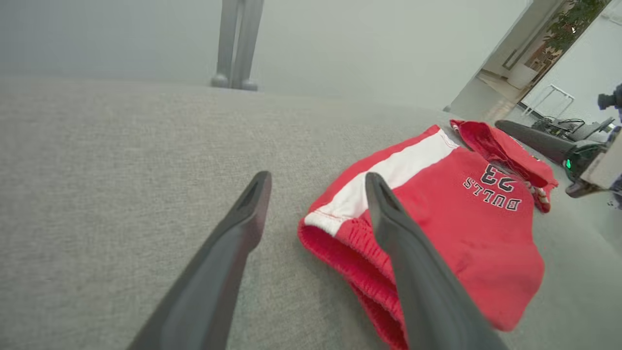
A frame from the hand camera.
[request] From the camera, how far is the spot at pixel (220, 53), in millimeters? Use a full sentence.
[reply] The distance from the camera to the spot at pixel (220, 53) is 542 millimeters.
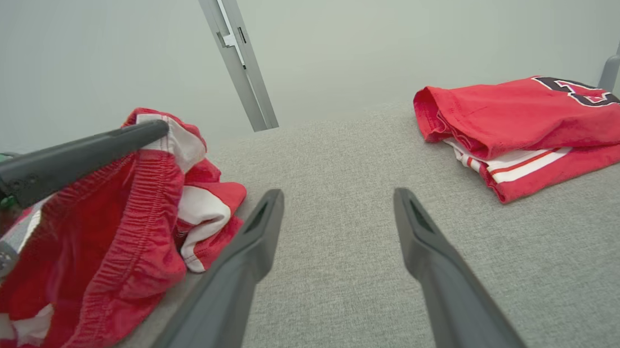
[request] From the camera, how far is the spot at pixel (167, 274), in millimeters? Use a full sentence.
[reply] The distance from the camera to the spot at pixel (167, 274) is 188 millimeters.
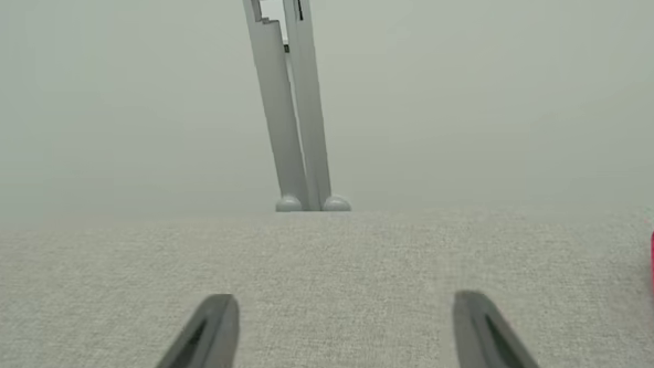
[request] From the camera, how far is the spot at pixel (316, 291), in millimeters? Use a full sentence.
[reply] The distance from the camera to the spot at pixel (316, 291) is 322 millimeters.
